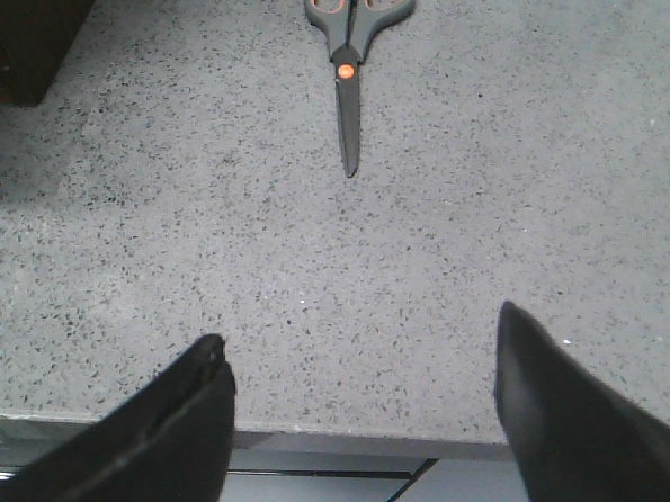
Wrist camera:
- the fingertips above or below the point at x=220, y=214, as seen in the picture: Below
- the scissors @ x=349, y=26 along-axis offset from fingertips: 30.7 centimetres
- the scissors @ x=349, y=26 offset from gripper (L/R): 1.0 centimetres left
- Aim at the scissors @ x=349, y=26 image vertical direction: Up
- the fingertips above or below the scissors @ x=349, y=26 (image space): Below
